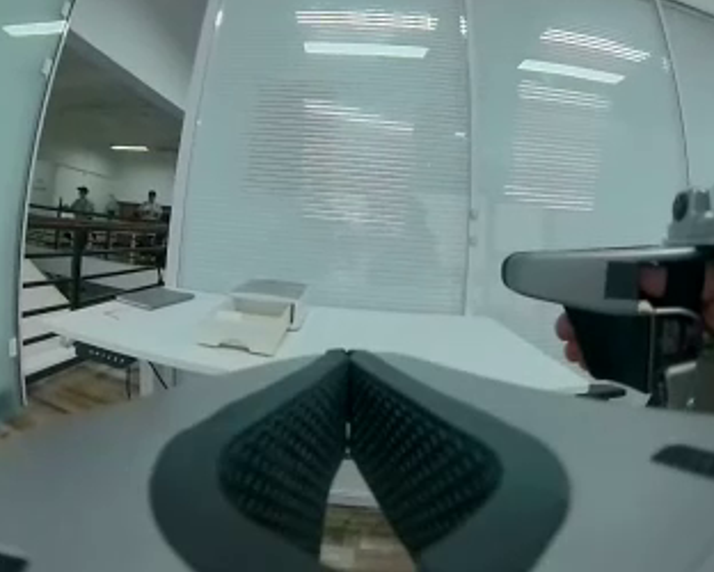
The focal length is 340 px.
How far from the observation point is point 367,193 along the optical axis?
117.9 centimetres

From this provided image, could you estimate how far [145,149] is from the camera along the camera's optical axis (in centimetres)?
334.4

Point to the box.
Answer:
[252,316]

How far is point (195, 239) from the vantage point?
120.8 centimetres

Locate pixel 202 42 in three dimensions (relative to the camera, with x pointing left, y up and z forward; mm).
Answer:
(636, 950, 1072)

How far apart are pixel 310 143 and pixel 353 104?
0.22 metres

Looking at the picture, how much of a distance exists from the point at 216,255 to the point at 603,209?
1493mm

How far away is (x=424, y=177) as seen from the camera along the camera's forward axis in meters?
1.17

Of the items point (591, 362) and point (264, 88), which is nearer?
point (591, 362)

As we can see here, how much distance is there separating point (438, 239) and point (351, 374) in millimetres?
1143

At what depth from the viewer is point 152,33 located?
78.97 inches

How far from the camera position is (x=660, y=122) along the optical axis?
1137 millimetres

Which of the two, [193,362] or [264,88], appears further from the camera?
[264,88]

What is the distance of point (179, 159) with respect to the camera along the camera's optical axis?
115.3 cm

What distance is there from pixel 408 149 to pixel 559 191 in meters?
0.60

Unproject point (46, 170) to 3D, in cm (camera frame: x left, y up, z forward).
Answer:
(340.1, 102.5, 282.7)

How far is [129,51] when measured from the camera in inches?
72.08

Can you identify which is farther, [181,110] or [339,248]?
[181,110]
